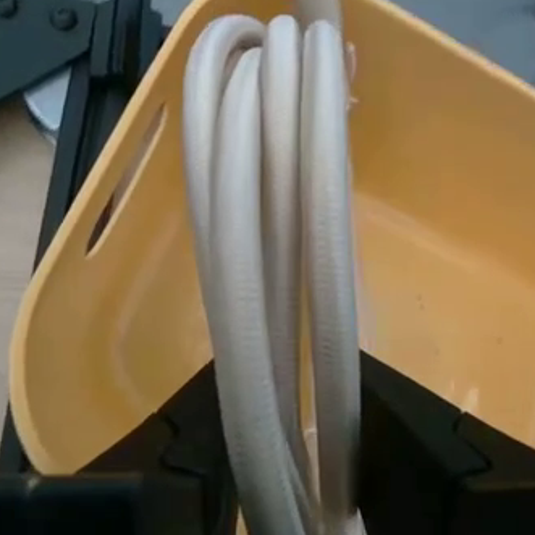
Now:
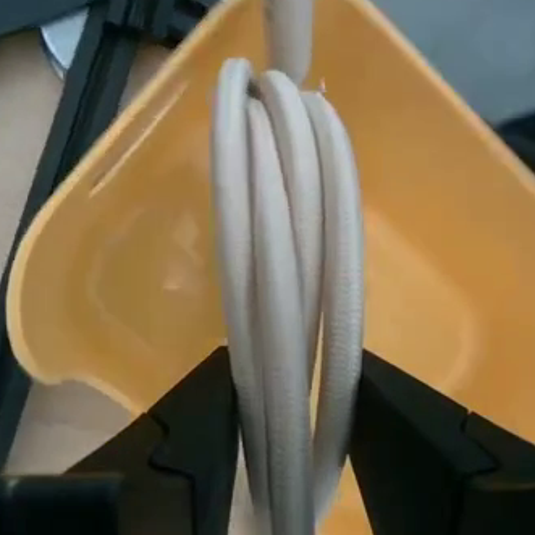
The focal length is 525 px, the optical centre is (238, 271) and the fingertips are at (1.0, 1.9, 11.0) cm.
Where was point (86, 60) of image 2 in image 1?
[76, 116]
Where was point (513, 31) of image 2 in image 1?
[506, 48]
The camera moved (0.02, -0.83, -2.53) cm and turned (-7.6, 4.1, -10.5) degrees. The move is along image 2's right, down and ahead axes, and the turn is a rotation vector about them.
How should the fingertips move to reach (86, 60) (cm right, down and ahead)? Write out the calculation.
In image 1: (76, 116)
Lens distortion: small
With the camera's turn undone = (76, 116) rotated by (7.6, -4.1, 10.5) degrees = (64, -1)
Shift in y = -1 − 60 = -61 px
Pixels from centre = -1 − 271 = -272 px
Depth = (focal length × move down − pixels from centre × move ahead) ÷ shift = (525 × (-0.83) − (-272) × (-2.53)) ÷ (-61) = (-435.75 − 688.16) ÷ (-61) = -1123.91 ÷ (-61) = 18.4 cm
Right of the camera = (x − centre x) × depth ÷ focal length = (86 − 238) × 18.4 ÷ 525 = -5.3 cm
Down from the camera = (y − centre y) × depth ÷ focal length = (60 − 271) × 18.4 ÷ 525 = -7.4 cm
Offset = (right, down, depth) − fingertips = (-5.3, -7.4, 18.4) − (1.0, 1.9, 11.0) = (-6.3, -9.3, 7.4) cm
Between the fingers? no
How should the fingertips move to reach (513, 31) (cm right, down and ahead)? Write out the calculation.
In image 1: (506, 48)
Lens distortion: small
With the camera's turn undone = (506, 48) rotated by (7.6, -4.1, 10.5) degrees = (518, 23)
Shift in y = 23 − 31 = -8 px, too small to triangulate
Depth by eye ≈ 27.0 cm
Right of the camera ≈ 14.3 cm
Down from the camera ≈ -12.5 cm
Offset = (right, down, depth) − fingertips = (14.3, -12.5, 27.0) − (1.0, 1.9, 11.0) = (13.3, -14.4, 16.0) cm
Between the fingers? no
